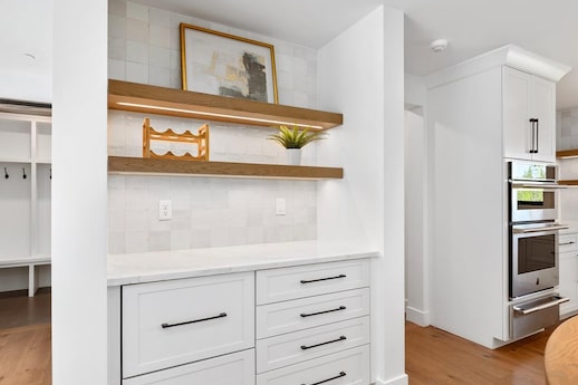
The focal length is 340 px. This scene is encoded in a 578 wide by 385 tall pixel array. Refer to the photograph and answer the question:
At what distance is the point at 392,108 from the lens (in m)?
2.20

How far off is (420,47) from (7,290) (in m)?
5.36

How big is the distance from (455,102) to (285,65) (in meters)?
1.65

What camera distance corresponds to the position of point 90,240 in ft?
4.45

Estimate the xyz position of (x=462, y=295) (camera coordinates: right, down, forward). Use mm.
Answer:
(1507, 897, 3133)

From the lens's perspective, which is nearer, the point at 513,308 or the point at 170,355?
the point at 170,355

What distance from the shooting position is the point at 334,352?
6.62 feet

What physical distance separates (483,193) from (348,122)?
1.40 m

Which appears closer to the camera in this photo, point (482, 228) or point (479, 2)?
point (479, 2)

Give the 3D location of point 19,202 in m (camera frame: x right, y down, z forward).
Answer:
(-3.29, 0.12, 4.00)

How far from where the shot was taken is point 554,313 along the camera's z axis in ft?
10.6

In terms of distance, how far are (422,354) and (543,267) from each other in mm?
1360

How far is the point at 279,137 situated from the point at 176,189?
0.78 m

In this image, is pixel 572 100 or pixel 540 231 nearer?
pixel 540 231

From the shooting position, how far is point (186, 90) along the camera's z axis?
6.54 feet

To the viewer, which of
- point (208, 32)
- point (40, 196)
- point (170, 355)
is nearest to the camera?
point (170, 355)

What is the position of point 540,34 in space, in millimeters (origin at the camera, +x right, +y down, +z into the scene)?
(1832, -1163, 2628)

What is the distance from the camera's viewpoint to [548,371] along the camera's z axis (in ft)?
2.25

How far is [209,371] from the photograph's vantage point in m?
1.63

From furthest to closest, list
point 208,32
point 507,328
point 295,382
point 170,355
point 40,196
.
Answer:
point 40,196 > point 507,328 > point 208,32 > point 295,382 > point 170,355

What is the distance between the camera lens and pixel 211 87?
220 centimetres

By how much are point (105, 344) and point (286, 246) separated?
50.4 inches

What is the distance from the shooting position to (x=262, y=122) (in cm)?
238
